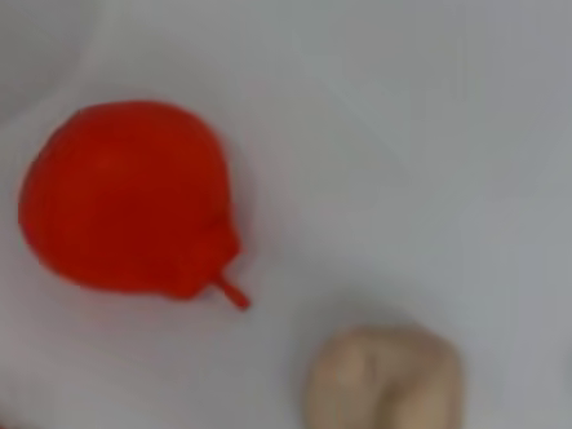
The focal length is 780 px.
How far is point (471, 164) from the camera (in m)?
0.40
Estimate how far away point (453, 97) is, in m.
0.41
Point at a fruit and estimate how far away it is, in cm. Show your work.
Location: (128, 197)
Endpoints: (24, 181), (232, 210)
Size in the image = √((232 − 24)² + (210 − 181)²) = 210 px
Real size ≈ 8.7 cm
Distance = focal length × real size ÷ size in the image = 780 × 8.7 ÷ 210 = 32.3 cm
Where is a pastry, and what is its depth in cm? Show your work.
Location: (382, 390)
Endpoints: (305, 388), (464, 388)
Size in the image = 464 − 305 = 159 px
Real size ≈ 6.5 cm
Distance = focal length × real size ÷ size in the image = 780 × 6.5 ÷ 159 = 31.9 cm
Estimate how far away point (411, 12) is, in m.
0.42
